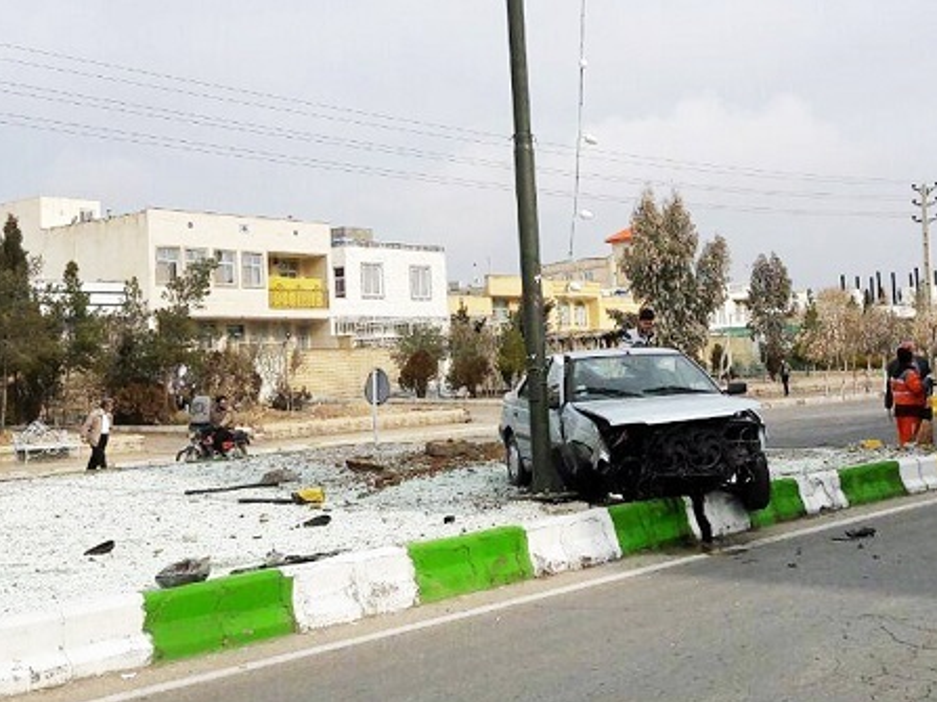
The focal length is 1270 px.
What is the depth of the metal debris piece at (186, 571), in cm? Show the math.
Edge pixels: (154, 579), (211, 566)
Real size ≈ 39.4 cm
Size in pixels = √((211 - 154)² + (579 - 566)²) = 58 px
Distance from the camera = focal length × real size / size in pixels = 1270 × 39.4 / 58 = 862.7 cm
